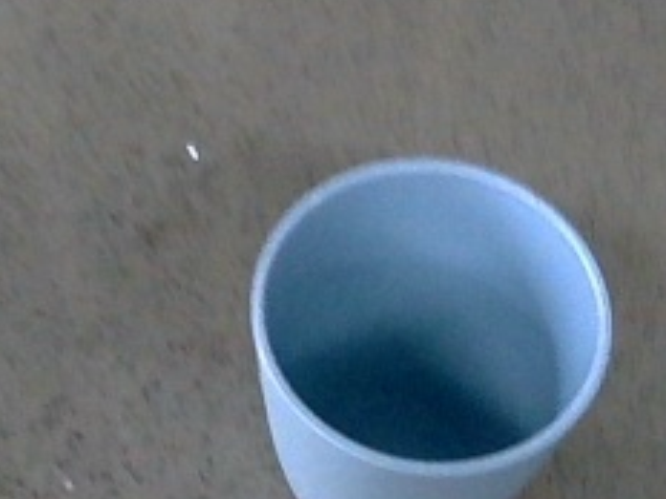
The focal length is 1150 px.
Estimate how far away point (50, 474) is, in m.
0.342
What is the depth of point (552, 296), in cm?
27.2
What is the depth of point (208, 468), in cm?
34.3
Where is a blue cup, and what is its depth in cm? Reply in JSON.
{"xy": [432, 308], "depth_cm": 31.1}
